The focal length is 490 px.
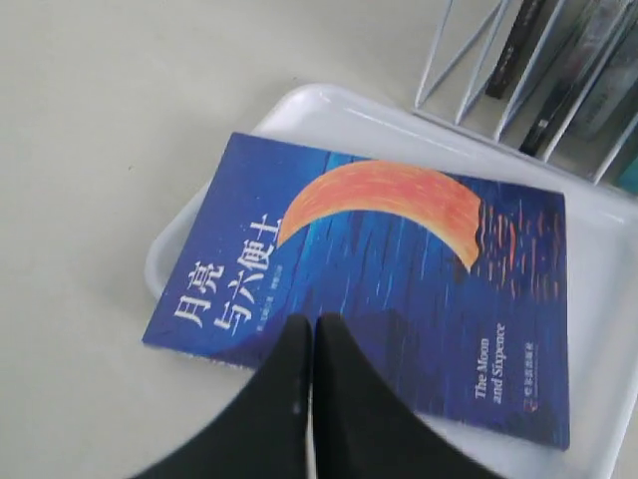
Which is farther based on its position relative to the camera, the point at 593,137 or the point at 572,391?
the point at 593,137

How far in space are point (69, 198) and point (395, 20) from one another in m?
0.285

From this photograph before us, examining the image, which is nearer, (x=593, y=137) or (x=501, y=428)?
(x=501, y=428)

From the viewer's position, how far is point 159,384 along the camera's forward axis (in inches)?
10.40

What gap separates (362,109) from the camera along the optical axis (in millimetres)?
350

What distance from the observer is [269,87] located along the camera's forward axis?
377 millimetres

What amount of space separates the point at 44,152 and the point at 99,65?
0.091 meters

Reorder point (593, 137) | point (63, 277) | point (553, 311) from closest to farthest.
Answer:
point (553, 311)
point (63, 277)
point (593, 137)

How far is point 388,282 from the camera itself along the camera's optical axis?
0.867ft

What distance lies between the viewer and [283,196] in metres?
0.296

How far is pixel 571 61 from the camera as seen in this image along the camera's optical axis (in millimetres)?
262

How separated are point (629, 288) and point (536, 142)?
0.102m

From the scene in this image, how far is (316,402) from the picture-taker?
104 millimetres

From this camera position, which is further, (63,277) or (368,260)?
(63,277)

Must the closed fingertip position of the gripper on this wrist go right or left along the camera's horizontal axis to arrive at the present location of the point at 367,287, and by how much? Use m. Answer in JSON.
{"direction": "right", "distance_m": 0.028}

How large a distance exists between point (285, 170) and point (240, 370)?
4.79 inches

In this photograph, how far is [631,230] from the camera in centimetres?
29.2

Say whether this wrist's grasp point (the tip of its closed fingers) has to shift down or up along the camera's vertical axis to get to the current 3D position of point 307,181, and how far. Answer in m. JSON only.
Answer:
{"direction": "up", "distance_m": 0.055}

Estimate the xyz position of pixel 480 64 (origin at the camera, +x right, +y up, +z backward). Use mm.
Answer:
(121, 114, -364)

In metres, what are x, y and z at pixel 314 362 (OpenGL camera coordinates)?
(0.000, -0.029, -0.101)

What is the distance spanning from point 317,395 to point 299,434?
34 mm

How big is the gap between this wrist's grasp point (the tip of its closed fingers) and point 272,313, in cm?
14.0

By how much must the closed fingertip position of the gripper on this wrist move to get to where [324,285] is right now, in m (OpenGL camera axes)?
(0.005, -0.004, -0.144)

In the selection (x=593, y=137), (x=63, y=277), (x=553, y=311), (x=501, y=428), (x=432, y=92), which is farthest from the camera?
(x=432, y=92)

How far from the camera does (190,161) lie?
0.344m

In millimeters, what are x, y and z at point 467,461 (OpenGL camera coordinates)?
(19, -31, -64)

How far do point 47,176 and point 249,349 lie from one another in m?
0.204
